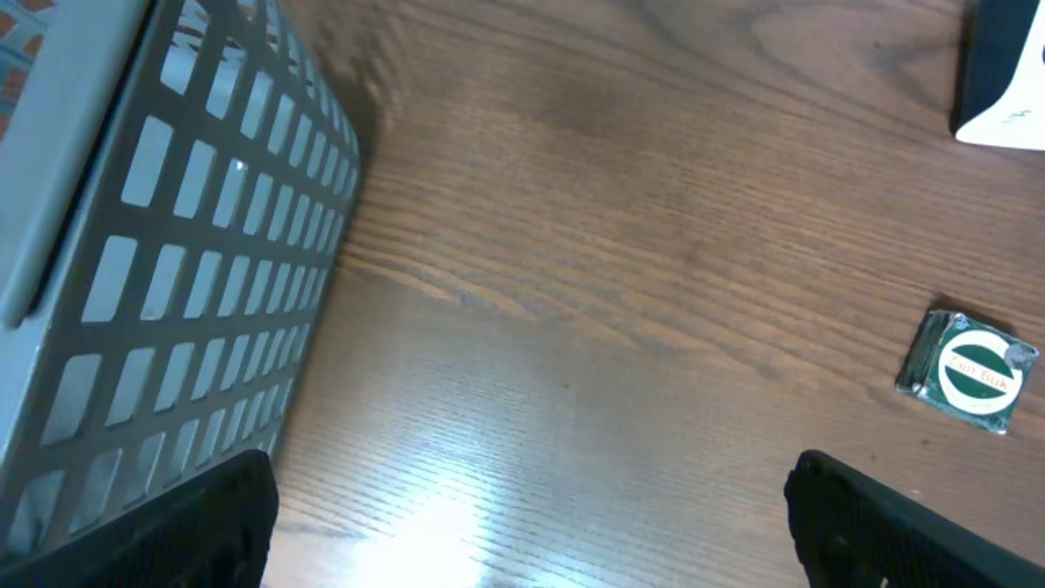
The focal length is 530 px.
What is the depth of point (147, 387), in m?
0.188
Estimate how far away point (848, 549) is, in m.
0.074
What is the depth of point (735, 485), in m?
0.375
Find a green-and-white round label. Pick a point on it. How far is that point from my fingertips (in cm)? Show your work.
Where the fingertips would meet: at (521, 483), depth ≈ 9.5 cm
Green-and-white round label: at (982, 383), depth ≈ 35.2 cm
Forward = object depth − fingertip depth = 35.2 − 9.5 = 25.7 cm
Right of the fingertips ≈ 30.6 cm
Down from the fingertips ≈ 2.5 cm
Straight-line distance = √(forward² + right² + down²) = √(25.7² + 30.6² + 2.5²) = 40.0 cm
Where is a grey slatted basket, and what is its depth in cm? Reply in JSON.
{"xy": [172, 268], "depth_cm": 18.4}
